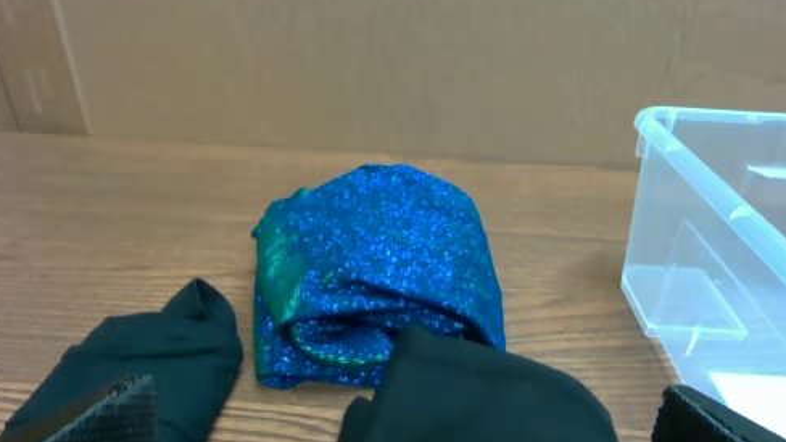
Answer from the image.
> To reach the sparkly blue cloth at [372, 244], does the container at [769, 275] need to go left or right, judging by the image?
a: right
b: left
b
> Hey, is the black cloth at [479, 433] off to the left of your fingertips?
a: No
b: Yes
a
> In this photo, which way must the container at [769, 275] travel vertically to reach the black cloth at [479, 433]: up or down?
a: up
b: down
b
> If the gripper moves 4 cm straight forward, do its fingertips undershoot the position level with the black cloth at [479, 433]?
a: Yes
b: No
a
